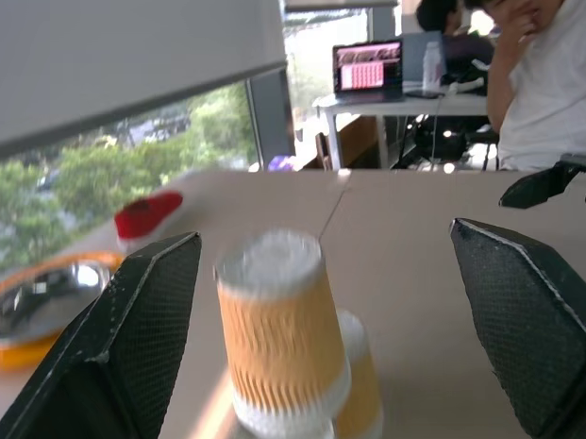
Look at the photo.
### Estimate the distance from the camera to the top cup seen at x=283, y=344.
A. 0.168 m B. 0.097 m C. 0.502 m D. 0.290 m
A

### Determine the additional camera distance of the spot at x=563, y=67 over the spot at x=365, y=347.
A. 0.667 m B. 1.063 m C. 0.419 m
A

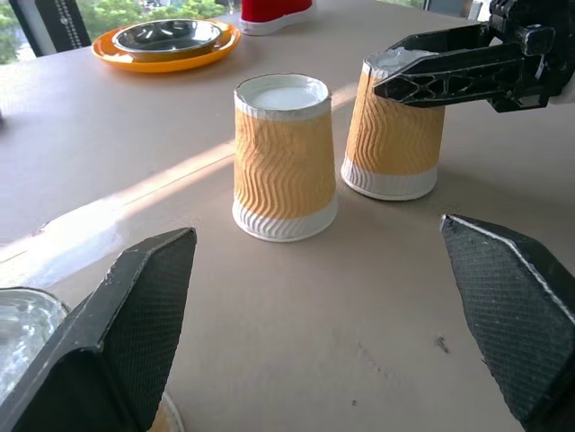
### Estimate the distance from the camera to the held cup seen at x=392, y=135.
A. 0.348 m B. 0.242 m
B

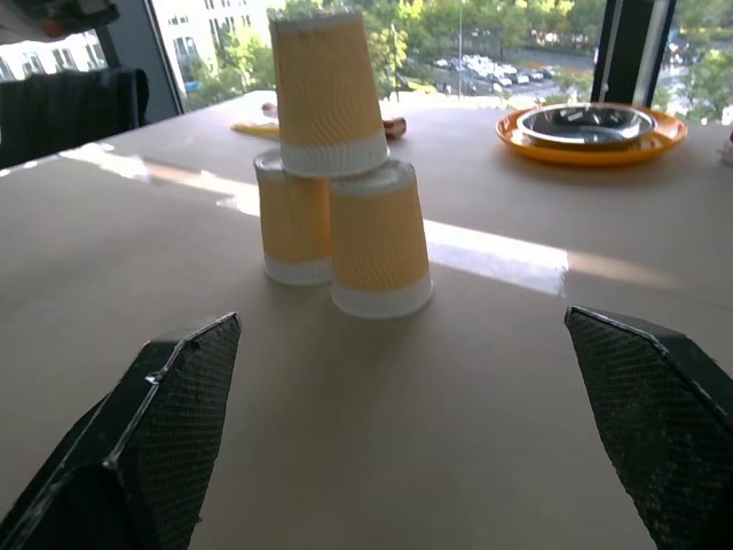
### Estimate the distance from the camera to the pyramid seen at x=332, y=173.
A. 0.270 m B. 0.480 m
A

